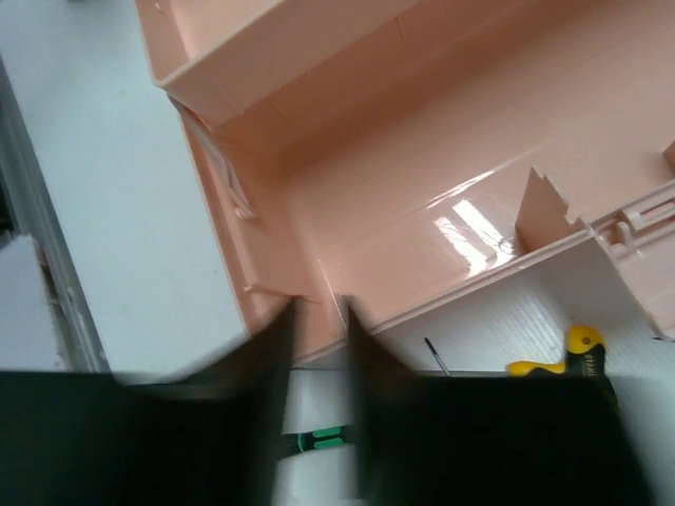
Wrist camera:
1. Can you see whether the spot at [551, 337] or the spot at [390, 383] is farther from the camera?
The spot at [551, 337], I'd say.
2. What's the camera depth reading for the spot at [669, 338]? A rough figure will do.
17 centimetres or so.
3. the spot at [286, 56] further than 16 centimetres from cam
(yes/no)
Yes
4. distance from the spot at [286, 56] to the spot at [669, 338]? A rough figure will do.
21 centimetres
